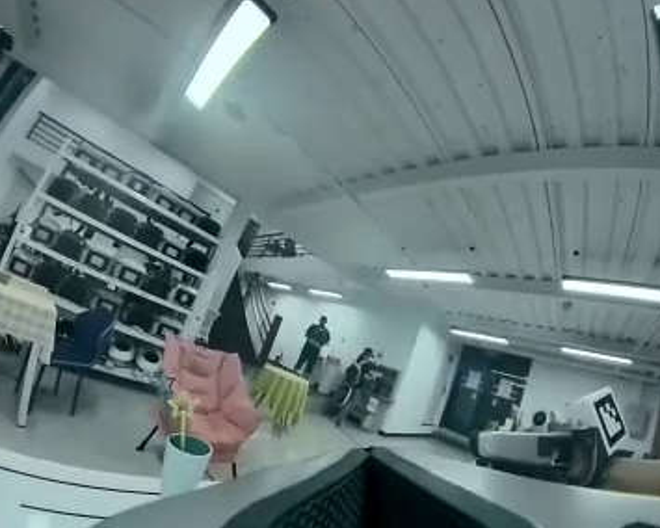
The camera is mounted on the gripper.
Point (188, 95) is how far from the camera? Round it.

Approximately 204 centimetres.

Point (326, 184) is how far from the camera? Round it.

Approximately 332 centimetres.

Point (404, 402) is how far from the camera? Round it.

Approximately 483 centimetres.

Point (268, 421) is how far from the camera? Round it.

Approximately 321 centimetres.

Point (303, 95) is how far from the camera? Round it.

Approximately 220 centimetres.

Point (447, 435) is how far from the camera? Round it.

Approximately 489 centimetres.

